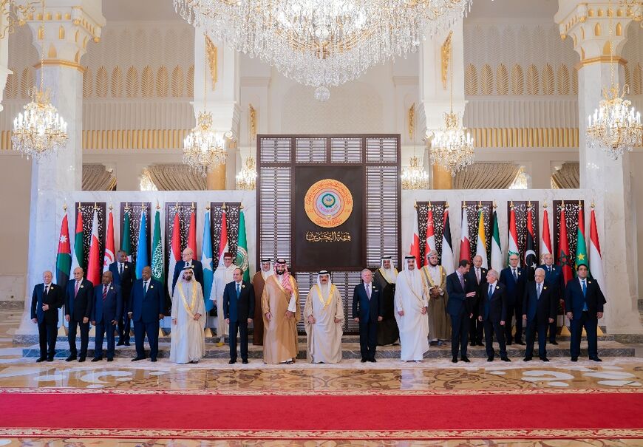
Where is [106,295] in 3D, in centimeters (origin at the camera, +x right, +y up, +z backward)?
(-276, -93, -845)

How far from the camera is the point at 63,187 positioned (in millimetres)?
9906

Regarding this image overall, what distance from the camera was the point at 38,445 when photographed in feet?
15.5

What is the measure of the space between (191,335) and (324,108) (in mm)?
8625

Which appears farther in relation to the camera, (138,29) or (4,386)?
(138,29)

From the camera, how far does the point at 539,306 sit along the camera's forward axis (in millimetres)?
8273

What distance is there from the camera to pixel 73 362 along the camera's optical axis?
8.34 m

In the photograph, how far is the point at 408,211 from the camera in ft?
31.7

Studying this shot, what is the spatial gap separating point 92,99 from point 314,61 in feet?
27.1

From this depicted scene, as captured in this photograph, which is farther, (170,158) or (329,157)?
(170,158)

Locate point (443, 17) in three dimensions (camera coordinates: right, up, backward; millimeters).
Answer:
(1503, 2550, -8164)

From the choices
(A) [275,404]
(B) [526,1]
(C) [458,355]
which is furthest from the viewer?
(B) [526,1]

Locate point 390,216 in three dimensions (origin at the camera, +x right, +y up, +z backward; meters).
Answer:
(1.00, 0.11, -9.52)

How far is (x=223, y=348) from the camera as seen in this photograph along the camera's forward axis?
29.1ft

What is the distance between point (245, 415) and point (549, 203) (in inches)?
237

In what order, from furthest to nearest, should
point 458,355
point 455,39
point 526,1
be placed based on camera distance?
point 526,1 > point 455,39 > point 458,355

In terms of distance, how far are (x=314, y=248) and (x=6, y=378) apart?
4.23 metres

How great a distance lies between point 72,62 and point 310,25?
435cm

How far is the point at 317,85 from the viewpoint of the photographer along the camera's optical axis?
957 centimetres

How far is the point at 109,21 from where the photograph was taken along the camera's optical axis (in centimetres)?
1536

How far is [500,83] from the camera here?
1523cm

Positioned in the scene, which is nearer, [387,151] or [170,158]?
[387,151]

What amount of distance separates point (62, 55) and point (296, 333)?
560 centimetres
